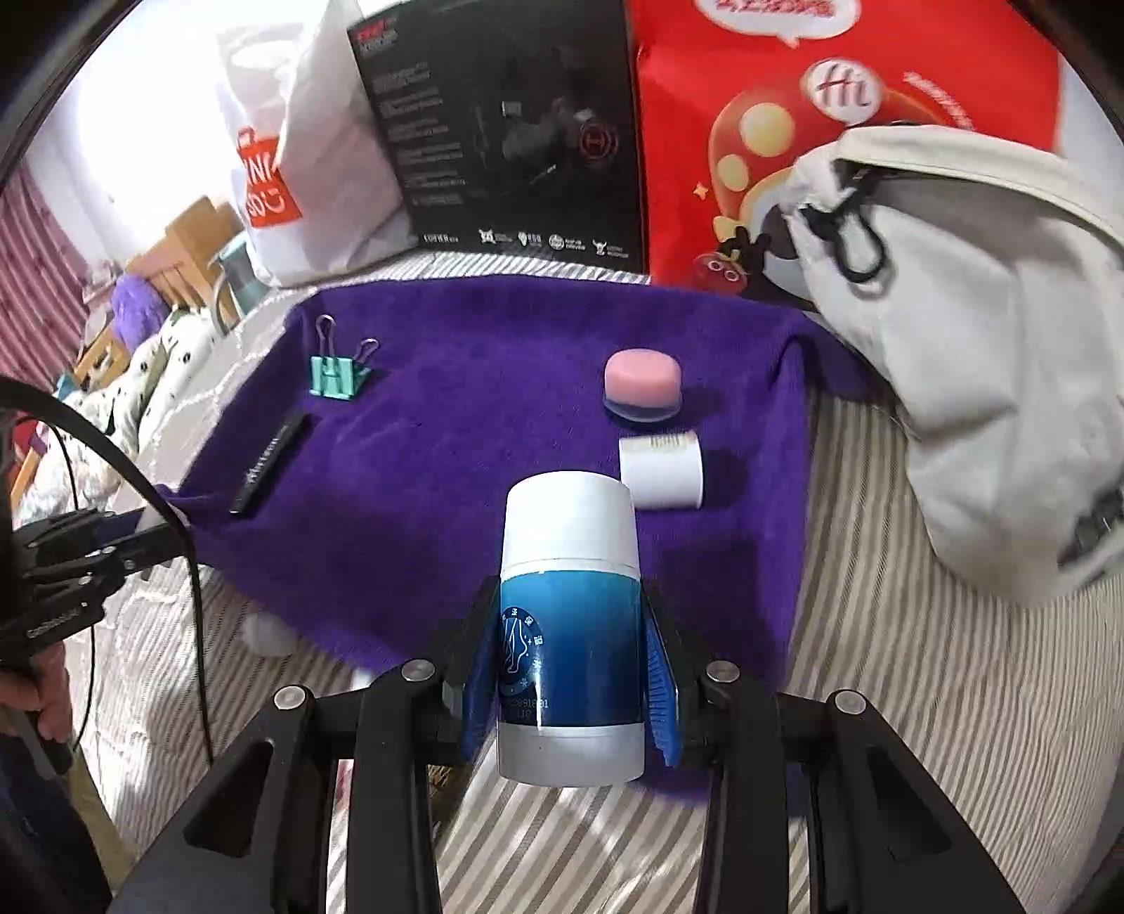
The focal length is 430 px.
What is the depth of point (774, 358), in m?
0.18
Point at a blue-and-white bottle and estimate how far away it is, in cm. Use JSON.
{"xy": [571, 626], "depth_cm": 9.0}
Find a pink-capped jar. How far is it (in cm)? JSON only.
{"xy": [643, 385], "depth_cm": 17.8}
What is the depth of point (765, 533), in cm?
14.9
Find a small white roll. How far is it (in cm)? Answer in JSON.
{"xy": [662, 470], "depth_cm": 16.1}
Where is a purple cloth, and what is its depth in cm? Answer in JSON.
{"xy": [492, 422], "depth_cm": 21.8}
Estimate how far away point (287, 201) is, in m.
0.24
